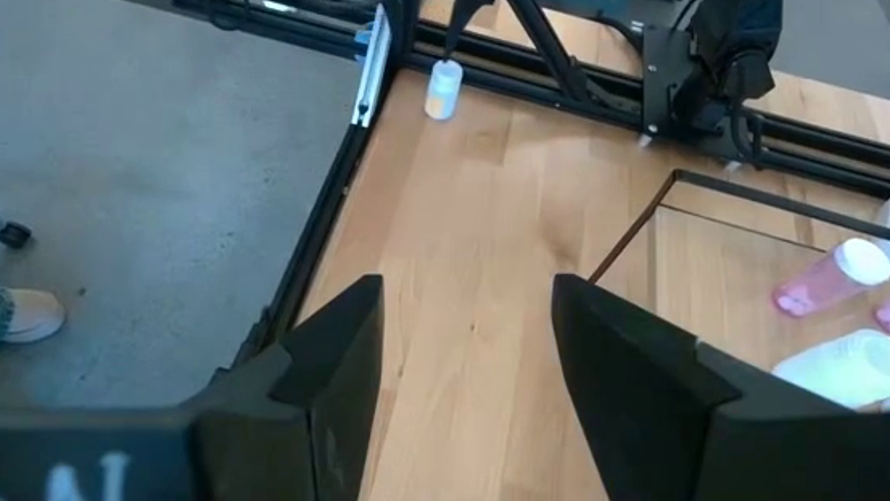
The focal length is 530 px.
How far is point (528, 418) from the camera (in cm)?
42.4
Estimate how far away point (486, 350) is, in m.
0.451
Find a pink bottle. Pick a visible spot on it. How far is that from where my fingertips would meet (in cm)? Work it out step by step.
Where the fingertips would meet: pixel (470, 303), depth: about 10.9 cm
Pink bottle: pixel (855, 268), depth: about 28.8 cm
Ahead = object depth - fingertip depth = 28.8 - 10.9 = 17.9 cm
Right of the fingertips: about 23.2 cm
Down from the fingertips: about 1.1 cm
Distance = sqrt(ahead^2 + right^2 + down^2) = sqrt(17.9^2 + 23.2^2 + 1.1^2) = 29.3 cm
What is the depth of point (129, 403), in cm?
110.0
